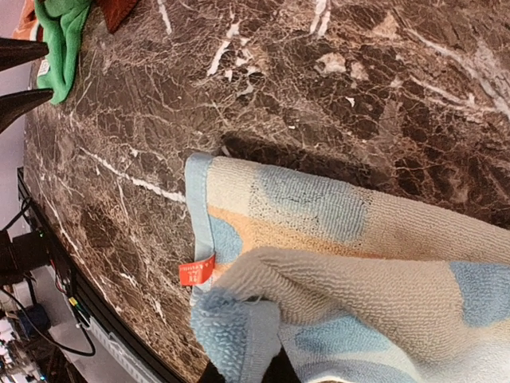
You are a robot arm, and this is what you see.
Up or down in the image: which way must the red tag move to reach the towel @ [62, 17]?
up
Compared with the red tag, which side is the towel @ [62, 17] on in the image, left or right?
left
